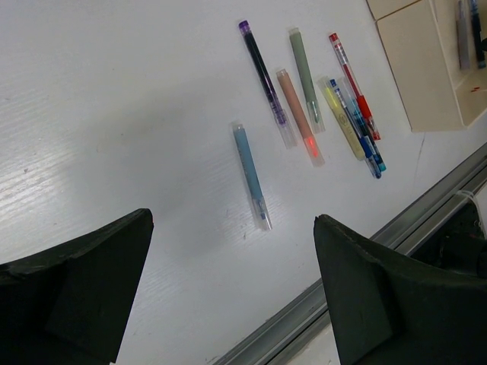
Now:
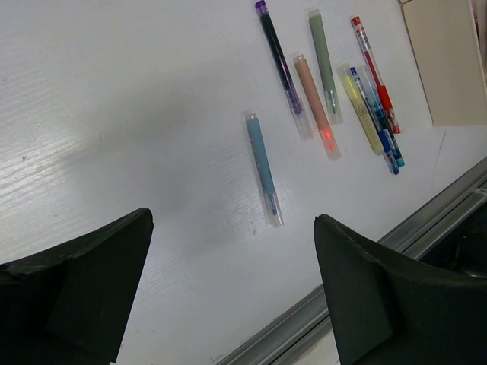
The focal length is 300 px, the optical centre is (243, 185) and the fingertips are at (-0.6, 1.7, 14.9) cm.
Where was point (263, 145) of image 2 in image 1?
[250, 154]
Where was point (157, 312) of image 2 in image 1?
[153, 314]
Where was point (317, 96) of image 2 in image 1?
[300, 107]
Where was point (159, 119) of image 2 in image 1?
[152, 131]
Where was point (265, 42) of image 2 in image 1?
[249, 58]
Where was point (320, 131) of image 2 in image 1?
[304, 139]
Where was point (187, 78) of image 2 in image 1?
[177, 94]
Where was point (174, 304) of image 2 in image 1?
[169, 307]
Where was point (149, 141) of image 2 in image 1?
[143, 152]
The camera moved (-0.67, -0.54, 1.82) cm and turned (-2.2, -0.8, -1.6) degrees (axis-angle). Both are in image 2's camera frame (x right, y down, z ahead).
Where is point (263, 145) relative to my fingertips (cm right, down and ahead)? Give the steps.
Match in image 1: (250, 154)
Lens distortion: small
Corrected for the turn = (250, 154) rotated by (2.2, 0.8, 1.6) degrees = (255, 143)
Parallax in x = 255 - 263 = -8 px, too small to triangulate
Depth by eye ≈ 29.6 cm
Right of the camera = (x - centre x) * depth / focal length = (263 - 243) * 29.6 / 300 = 2.0 cm
Down from the camera = (y - centre y) * depth / focal length = (145 - 185) * 29.6 / 300 = -3.9 cm
From the fingertips = (right, down, depth) - fingertips = (2.0, -3.9, 29.6) - (-0.6, 1.7, 14.9) = (2.6, -5.6, 14.7) cm
Is that point where the fingertips would close? no
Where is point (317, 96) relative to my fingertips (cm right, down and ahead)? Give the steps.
Match in image 1: (300, 107)
Lens distortion: small
Corrected for the turn = (300, 107) rotated by (2.2, 0.8, 1.6) degrees = (307, 96)
Parallax in x = 307 - 317 = -10 px
Pixels from centre = 307 - 243 = 64 px
Depth = (focal length * move right - pixels from centre * move ahead) / parallax = (300 * (-0.67) - 64 * 1.82) / (-10) = (-201 - 116.48) / (-10) = -317.48 / (-10) = 31.7 cm
Right of the camera = (x - centre x) * depth / focal length = (317 - 243) * 31.7 / 300 = 7.8 cm
Down from the camera = (y - centre y) * depth / focal length = (96 - 185) * 31.7 / 300 = -9.4 cm
From the fingertips = (right, down, depth) - fingertips = (7.8, -9.4, 31.7) - (-0.6, 1.7, 14.9) = (8.4, -11.1, 16.8) cm
Is that point where the fingertips would close? no
